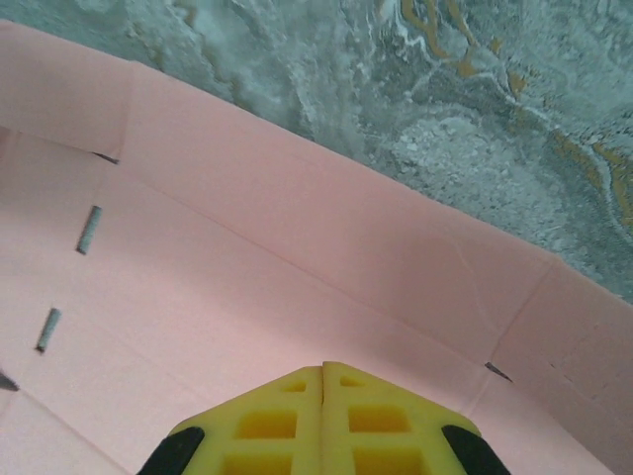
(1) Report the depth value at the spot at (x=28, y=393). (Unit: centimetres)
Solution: About 15.7 centimetres.
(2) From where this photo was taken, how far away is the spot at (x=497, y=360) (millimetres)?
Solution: About 111 millimetres.
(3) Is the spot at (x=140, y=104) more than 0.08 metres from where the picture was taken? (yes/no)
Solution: Yes.
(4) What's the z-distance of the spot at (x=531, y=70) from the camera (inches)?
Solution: About 4.4 inches.
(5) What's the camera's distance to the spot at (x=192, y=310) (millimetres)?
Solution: About 138 millimetres.
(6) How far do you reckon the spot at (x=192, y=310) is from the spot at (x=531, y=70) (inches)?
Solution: About 5.2 inches.
